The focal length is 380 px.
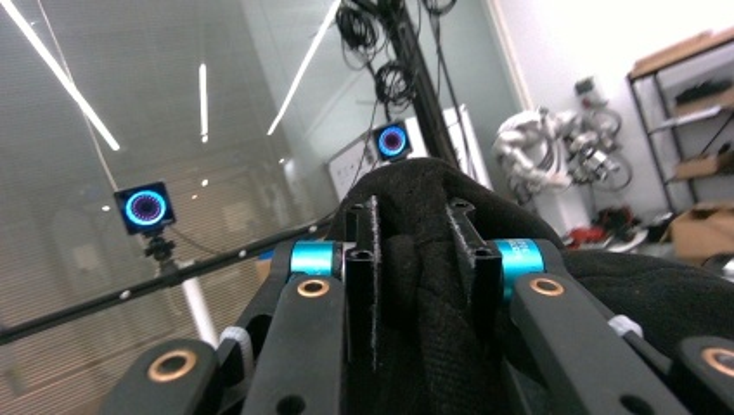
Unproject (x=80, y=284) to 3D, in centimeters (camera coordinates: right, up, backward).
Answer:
(-176.3, -47.7, -229.7)

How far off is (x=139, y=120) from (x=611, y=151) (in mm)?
3486

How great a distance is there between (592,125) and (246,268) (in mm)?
2956

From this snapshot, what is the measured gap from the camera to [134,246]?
2.433 m

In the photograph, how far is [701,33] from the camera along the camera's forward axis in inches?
94.68

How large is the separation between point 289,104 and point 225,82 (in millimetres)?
480

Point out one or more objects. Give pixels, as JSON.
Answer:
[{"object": "black fabric", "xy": [423, 286]}]

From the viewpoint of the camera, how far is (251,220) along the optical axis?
8.938ft

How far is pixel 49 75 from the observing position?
230.6 centimetres

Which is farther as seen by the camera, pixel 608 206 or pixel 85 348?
pixel 608 206

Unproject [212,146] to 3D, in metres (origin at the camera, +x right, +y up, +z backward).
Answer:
(-1.099, 0.434, -2.665)

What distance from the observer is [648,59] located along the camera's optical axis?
8.721ft

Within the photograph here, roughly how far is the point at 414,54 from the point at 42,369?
292.5 cm

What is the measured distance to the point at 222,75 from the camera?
272.0cm

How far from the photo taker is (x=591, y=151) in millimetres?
2865

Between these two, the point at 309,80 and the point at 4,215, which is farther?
the point at 309,80

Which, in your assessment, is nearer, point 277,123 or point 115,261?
point 115,261

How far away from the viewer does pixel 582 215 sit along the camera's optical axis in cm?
302.0
